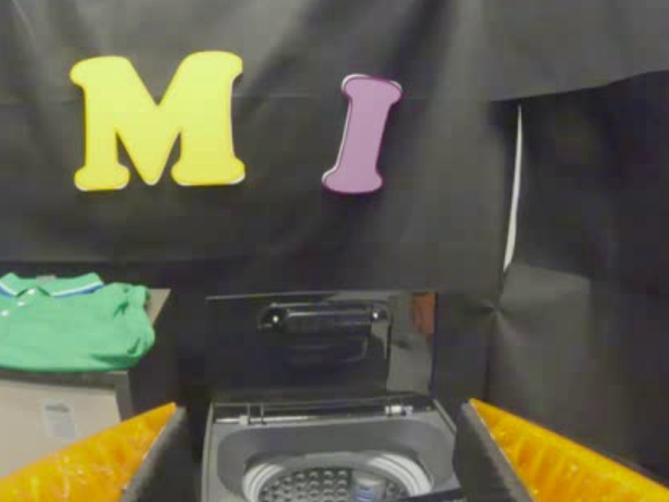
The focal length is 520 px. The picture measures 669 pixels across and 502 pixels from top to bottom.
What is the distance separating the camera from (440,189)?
119.5 cm

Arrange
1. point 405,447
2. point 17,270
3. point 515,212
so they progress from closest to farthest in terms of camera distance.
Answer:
point 405,447, point 17,270, point 515,212

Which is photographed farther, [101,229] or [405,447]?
[101,229]

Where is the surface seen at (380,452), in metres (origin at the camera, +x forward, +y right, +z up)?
(0.809, 0.076, -0.385)

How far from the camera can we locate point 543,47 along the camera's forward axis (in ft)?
3.082

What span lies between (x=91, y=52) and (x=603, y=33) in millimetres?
1021

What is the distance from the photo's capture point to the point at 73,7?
0.898 metres

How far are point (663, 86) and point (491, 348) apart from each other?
78.0 centimetres

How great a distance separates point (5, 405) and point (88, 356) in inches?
5.67

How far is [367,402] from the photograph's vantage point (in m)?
0.814

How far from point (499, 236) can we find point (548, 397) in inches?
17.35

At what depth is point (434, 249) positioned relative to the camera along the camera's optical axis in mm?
1224

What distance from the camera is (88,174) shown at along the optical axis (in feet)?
3.266

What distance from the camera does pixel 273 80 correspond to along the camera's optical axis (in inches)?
41.45

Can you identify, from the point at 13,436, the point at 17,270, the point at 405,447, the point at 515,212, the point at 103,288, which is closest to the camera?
the point at 13,436

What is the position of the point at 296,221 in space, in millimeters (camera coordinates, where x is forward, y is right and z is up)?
(1167, -85, 74)

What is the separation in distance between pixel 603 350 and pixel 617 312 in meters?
0.098

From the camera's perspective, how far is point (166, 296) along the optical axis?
77.0 cm

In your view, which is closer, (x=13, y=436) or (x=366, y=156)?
(x=13, y=436)

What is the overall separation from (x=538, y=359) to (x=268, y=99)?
88.7 cm

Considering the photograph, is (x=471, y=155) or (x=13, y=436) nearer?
(x=13, y=436)

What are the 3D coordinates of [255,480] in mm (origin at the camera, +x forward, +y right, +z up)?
(744, -123, -416)

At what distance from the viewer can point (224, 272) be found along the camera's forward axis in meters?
1.157
